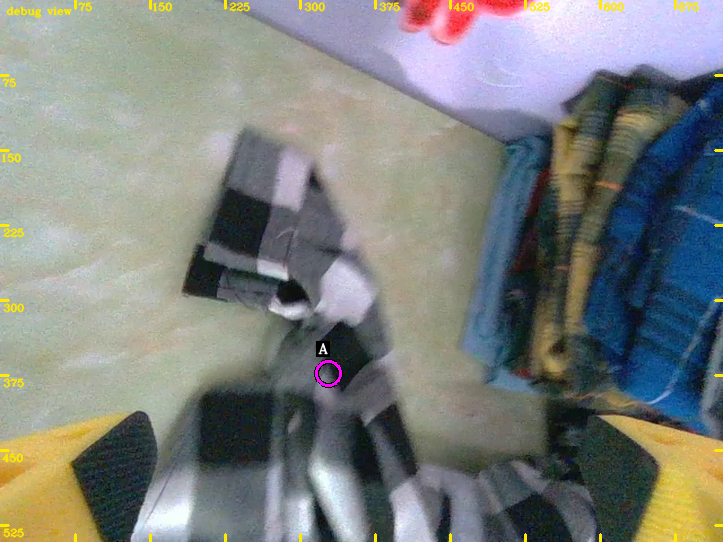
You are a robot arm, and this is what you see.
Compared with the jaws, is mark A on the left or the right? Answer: left
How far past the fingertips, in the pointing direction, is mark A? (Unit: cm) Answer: 12.4cm
